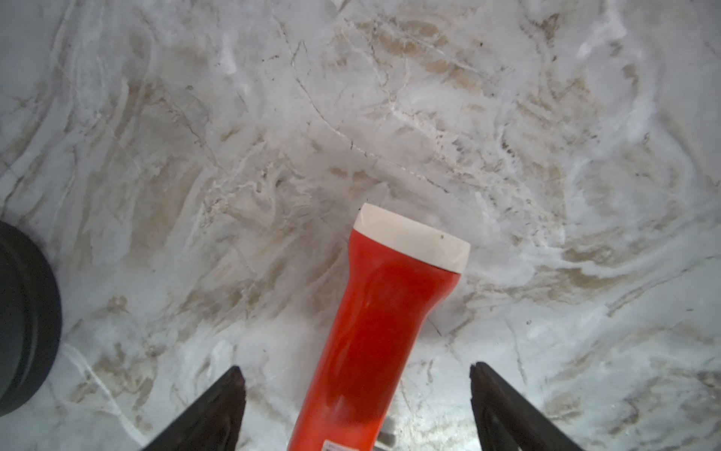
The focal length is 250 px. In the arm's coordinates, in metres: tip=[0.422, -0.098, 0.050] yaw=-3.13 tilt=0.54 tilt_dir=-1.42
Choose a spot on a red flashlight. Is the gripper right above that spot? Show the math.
Red flashlight: at (373, 332)
Going straight down, the gripper lands at: (357, 373)
Error right in the image ≈ 0.006 m
Error up in the image ≈ 0.016 m
Image right, in the arm's axes = (cos(yaw), sin(yaw)) = (cos(-3.13), sin(-3.13)) = (-1.000, -0.012)
Image up, in the arm's axes = (-sin(yaw), cos(yaw)) = (0.012, -1.000)
Move = error right × image right + error up × image up = 0.006 × (-1.000, -0.012) + 0.016 × (0.012, -1.000) = (-0.006, -0.016) m
Goal = tip + move = (0.422, -0.098) + (-0.006, -0.016) = (0.416, -0.114) m
Length of the move = √((-0.006)² + (-0.016)²) = 0.017 m
Lined up (within 0.02 m)? 0.017 < 0.02, so yes
